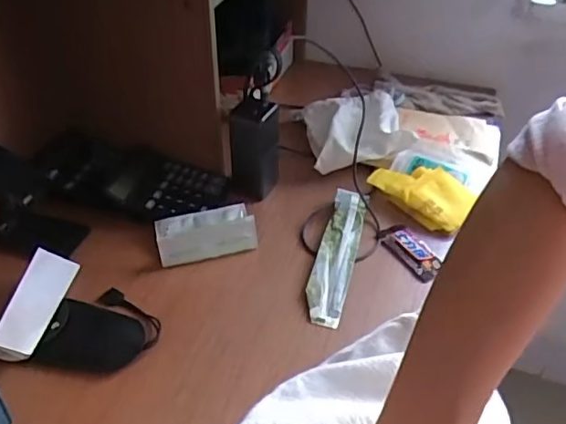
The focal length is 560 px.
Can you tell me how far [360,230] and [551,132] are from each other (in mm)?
416

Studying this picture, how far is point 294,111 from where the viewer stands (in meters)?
0.864

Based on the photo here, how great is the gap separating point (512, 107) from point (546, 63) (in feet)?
0.262

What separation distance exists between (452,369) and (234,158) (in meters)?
0.487

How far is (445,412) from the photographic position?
29.0 centimetres

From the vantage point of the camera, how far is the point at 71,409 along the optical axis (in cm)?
51.7

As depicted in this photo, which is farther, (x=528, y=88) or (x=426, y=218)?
(x=528, y=88)

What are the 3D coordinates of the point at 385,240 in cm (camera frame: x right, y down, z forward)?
(12.7, 3.5, 69.5)

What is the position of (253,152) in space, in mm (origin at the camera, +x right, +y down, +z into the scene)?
(-39, -77, 729)

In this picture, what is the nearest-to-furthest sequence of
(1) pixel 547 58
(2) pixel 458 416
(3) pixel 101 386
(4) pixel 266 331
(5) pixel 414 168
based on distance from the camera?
(2) pixel 458 416, (3) pixel 101 386, (4) pixel 266 331, (5) pixel 414 168, (1) pixel 547 58

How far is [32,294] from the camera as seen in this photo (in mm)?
583

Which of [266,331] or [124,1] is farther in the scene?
[124,1]

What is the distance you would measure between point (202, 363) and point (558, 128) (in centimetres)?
39.3

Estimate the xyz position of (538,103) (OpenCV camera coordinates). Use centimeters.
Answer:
(41.6, -17.7, 92.1)

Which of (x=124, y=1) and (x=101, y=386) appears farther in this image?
(x=124, y=1)

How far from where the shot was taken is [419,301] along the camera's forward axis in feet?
2.092

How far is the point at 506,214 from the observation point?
31.3cm

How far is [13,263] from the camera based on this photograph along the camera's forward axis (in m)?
0.654

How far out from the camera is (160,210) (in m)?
0.690

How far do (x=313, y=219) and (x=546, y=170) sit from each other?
423 mm

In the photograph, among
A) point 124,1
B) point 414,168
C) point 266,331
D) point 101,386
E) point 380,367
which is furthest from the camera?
point 414,168

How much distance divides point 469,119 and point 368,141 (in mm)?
196

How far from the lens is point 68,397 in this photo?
52.4cm
